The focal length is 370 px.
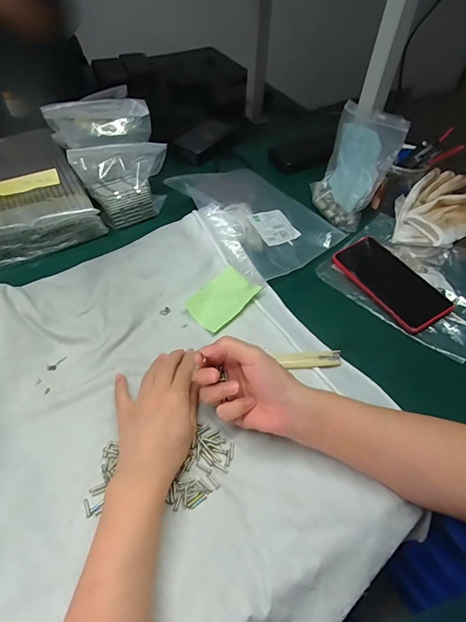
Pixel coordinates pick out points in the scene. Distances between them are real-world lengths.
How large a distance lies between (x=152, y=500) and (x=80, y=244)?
1.345 ft

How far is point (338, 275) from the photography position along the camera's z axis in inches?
21.43

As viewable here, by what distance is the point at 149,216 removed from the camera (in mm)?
620

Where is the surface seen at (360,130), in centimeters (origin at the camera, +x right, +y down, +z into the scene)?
(20.3, -28.9, 58.9)

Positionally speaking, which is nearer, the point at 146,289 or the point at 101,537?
the point at 101,537

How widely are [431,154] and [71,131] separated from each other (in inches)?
20.81

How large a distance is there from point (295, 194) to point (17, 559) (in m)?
0.648

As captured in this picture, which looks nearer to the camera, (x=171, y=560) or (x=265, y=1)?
(x=171, y=560)

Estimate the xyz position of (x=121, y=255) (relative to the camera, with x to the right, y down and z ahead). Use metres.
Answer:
(-0.159, -0.079, 0.525)

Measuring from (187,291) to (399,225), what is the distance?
13.85 inches

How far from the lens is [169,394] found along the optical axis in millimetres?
370

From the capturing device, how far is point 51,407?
15.84 inches

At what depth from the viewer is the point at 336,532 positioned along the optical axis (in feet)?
1.089

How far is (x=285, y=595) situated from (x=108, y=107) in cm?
61.8

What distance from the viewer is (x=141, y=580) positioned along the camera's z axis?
270 mm

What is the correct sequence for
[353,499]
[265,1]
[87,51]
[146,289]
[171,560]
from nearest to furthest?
[171,560], [353,499], [146,289], [265,1], [87,51]

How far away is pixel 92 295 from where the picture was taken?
48.5cm

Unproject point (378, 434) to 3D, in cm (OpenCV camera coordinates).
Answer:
(13.0, 10.9, 32.7)

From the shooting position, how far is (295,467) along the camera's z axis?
1.187ft

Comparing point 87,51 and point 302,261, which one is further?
point 87,51

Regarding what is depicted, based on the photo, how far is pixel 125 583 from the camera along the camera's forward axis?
259mm

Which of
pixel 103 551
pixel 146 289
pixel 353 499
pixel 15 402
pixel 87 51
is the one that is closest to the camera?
pixel 103 551

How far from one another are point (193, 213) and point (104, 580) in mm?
443
